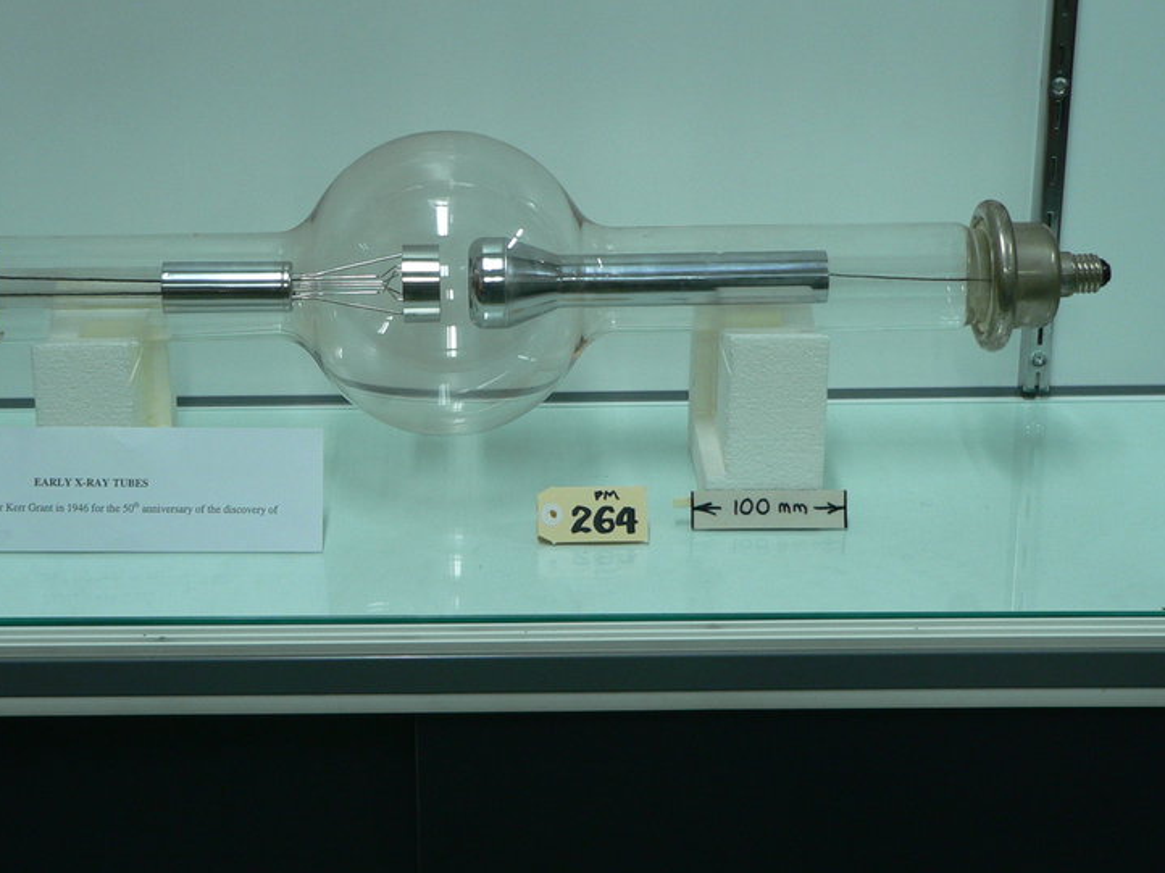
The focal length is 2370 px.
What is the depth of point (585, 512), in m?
1.537
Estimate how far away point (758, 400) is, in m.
1.560
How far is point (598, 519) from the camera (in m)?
1.537
